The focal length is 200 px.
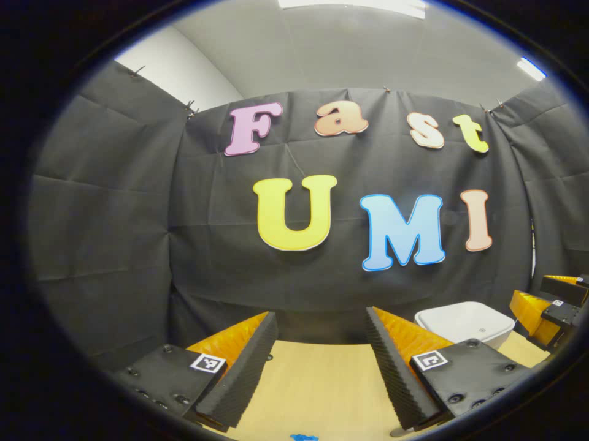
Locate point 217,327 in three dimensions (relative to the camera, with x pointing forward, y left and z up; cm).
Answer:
(86.9, 44.2, -65.4)

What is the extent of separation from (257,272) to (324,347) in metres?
0.476

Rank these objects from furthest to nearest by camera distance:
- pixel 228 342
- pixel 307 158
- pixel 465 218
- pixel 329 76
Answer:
1. pixel 329 76
2. pixel 307 158
3. pixel 465 218
4. pixel 228 342

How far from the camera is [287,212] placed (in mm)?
811

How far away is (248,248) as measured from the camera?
846 mm

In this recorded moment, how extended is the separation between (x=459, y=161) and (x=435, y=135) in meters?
0.157

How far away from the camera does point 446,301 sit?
0.499m

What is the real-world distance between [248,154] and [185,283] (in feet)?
2.773

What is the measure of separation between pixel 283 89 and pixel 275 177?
171.8 centimetres

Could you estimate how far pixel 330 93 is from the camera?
0.805 meters

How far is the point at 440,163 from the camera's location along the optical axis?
23.32 inches

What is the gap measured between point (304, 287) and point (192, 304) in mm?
668

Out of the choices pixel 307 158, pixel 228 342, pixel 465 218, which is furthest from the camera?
pixel 307 158

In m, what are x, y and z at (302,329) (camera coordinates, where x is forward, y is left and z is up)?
(0.756, -0.022, -0.552)

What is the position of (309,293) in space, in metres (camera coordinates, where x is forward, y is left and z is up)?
(0.762, -0.056, -0.342)

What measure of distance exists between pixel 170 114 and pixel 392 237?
148.9 cm

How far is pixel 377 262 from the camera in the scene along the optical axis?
0.640 metres

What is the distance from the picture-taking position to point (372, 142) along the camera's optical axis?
2.317 feet

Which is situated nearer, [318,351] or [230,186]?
[318,351]

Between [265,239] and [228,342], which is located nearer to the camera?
[228,342]

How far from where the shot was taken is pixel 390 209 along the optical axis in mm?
643

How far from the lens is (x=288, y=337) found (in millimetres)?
765

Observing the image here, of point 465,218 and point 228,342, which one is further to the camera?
point 465,218
